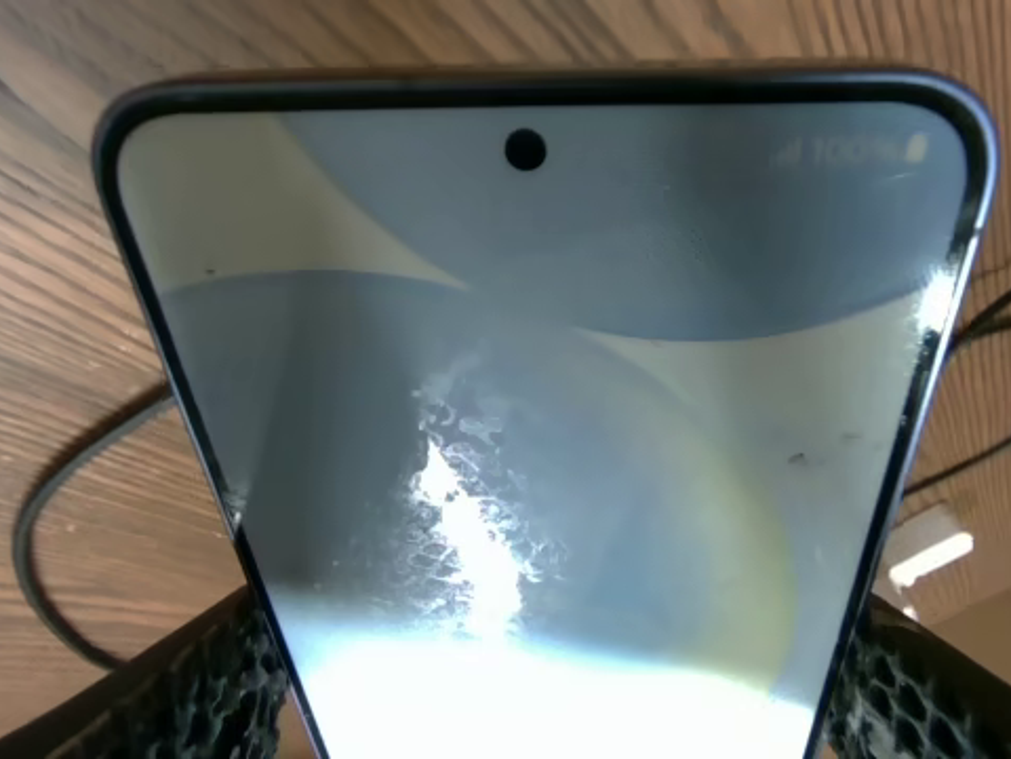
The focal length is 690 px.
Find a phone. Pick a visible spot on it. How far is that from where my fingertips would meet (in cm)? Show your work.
Where the fingertips would meet: pixel (561, 623), depth ≈ 9.5 cm
Phone: pixel (550, 304), depth ≈ 6.3 cm
Ahead = object depth − fingertip depth = 6.3 − 9.5 = -3.2 cm
Right of the fingertips ≈ -0.1 cm
Down from the fingertips ≈ -4.1 cm
Straight-line distance = √(ahead² + right² + down²) = √((-3.2)² + (-0.1)² + (-4.1)²) = 5.2 cm
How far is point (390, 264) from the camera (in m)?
0.061
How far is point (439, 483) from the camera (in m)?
0.074
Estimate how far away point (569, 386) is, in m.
0.067
